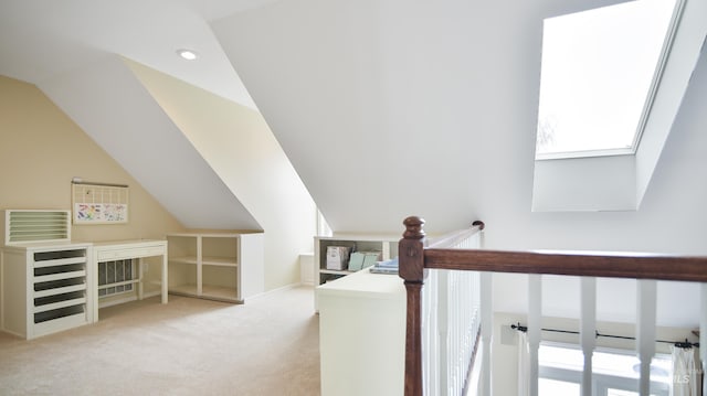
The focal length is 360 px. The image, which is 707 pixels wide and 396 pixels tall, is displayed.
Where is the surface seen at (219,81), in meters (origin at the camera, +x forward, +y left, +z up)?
(3.23, 1.22, 1.06)

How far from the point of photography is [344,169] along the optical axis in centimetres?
308

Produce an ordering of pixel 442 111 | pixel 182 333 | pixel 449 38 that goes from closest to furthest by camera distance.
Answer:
pixel 449 38
pixel 442 111
pixel 182 333

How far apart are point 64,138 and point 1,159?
1.80ft

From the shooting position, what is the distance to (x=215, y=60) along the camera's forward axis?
281 cm

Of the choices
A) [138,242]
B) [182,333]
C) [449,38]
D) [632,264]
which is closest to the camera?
[632,264]

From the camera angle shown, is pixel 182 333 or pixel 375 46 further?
pixel 182 333

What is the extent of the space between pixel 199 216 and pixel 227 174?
3.33 ft

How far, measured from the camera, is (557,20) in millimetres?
2281

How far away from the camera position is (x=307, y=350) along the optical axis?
2617mm

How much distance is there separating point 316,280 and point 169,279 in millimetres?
2072

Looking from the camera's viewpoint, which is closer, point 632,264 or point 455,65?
point 632,264

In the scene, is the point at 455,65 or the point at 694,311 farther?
the point at 694,311

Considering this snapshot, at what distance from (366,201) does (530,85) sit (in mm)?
1704

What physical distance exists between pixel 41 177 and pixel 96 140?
0.62 metres

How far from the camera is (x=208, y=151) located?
348 centimetres

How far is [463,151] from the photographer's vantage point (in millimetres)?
2621

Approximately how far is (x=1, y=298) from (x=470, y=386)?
3.79m

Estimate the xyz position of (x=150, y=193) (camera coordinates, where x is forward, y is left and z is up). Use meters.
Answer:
(4.21, 2.40, 0.05)

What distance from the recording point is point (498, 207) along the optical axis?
2.94 meters

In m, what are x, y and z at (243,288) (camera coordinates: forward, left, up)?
(3.91, 1.21, -0.99)

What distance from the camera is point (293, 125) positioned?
283 centimetres

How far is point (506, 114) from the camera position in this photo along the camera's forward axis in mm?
2295
